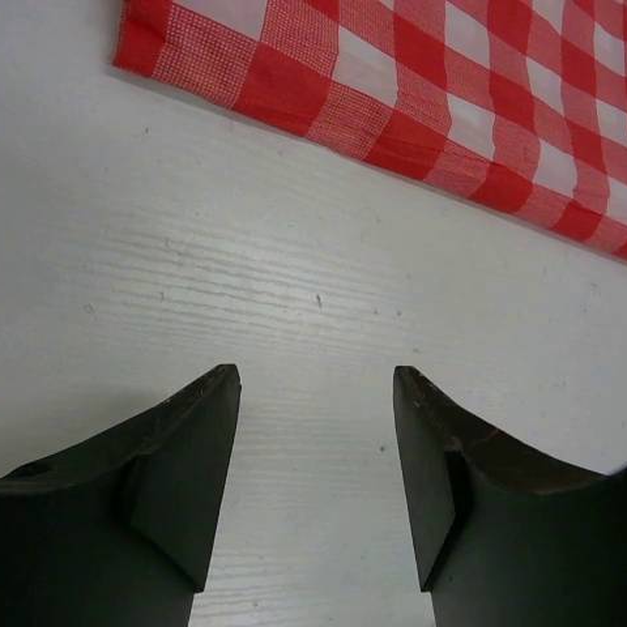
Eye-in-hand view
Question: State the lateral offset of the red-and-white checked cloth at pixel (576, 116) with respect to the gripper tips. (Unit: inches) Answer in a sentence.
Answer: The left/right displacement of the red-and-white checked cloth at pixel (576, 116) relative to the tool tip is 5.8 in to the right.

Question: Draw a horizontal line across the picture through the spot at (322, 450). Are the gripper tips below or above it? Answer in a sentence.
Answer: The gripper tips appear above the spot at (322, 450) in the picture.

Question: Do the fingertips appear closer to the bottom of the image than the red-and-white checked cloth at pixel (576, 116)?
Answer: Yes.

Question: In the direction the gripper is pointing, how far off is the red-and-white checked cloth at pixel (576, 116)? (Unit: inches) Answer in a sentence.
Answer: Along where the gripper points, the separation between its tips and the red-and-white checked cloth at pixel (576, 116) is 8.2 in.

